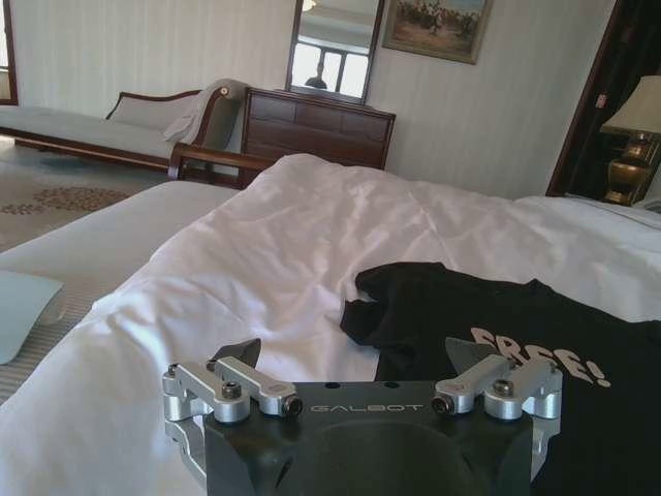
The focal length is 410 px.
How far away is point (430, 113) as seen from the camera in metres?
3.485

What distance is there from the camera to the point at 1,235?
1979 mm

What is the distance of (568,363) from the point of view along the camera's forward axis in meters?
0.503

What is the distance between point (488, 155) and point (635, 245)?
2.608 metres

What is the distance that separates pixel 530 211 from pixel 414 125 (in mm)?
2318

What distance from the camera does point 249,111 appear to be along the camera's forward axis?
3.097m

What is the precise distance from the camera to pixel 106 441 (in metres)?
0.268

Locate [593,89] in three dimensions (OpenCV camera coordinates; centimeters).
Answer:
(209.1, -131.8, 323.3)

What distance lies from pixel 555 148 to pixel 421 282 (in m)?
3.582

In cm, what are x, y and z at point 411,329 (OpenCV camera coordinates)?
(9.1, 8.6, 46.6)

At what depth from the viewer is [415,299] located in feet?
1.752

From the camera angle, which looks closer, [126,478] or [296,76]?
[126,478]

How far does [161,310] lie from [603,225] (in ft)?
4.657

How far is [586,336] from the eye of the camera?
584mm

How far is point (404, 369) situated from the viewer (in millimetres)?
393

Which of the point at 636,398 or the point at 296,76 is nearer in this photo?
the point at 636,398

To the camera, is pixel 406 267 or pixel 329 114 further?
pixel 329 114

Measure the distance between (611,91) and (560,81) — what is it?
38.7 centimetres

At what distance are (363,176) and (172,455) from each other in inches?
50.02

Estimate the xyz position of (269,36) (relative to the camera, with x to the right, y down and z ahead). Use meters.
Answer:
(-0.520, -1.786, 3.328)

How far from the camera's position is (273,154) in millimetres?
3189

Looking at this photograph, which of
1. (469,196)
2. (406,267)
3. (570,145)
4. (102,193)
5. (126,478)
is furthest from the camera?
(570,145)

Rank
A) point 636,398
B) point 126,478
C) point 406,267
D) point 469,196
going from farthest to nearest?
point 469,196 → point 406,267 → point 636,398 → point 126,478
